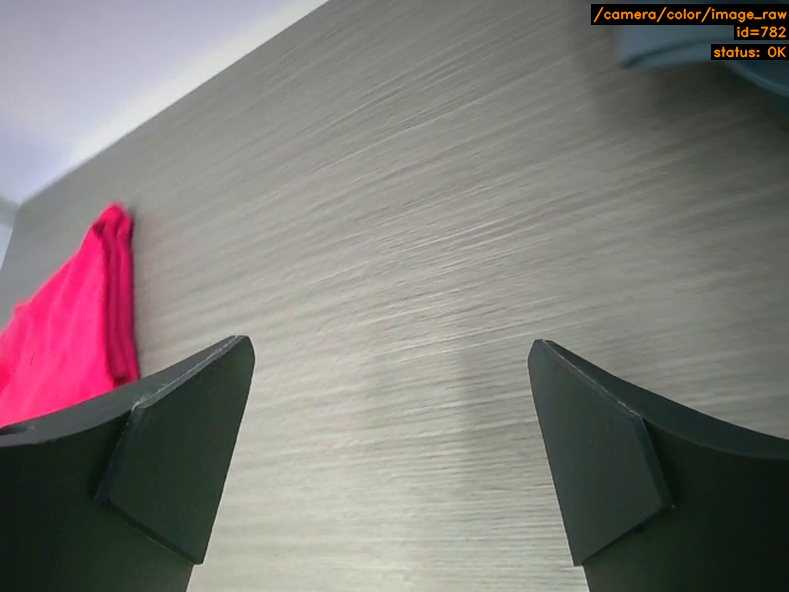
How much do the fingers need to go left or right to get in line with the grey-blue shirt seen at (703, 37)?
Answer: 11.1 cm right.
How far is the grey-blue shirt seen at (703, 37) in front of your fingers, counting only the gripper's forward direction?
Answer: Around 9.6 cm.
